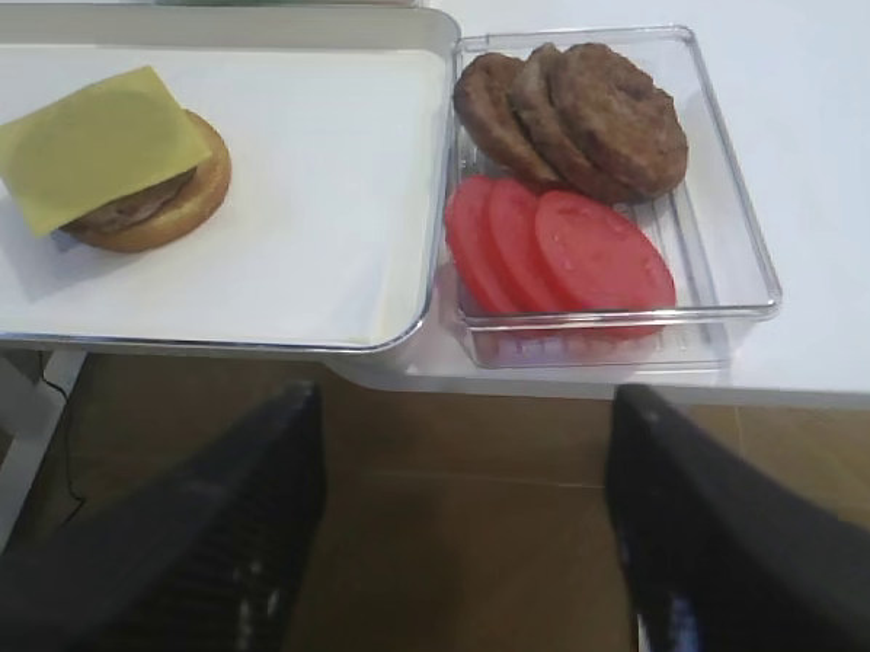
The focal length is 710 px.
the square yellow cheese slice at pixel (98, 143) alignment move from the gripper's centerline (centimetres; use signs: + is right and up) ... [-18.6, 0.3]
the square yellow cheese slice at pixel (98, 143) depth (centimetres) ... 36.3
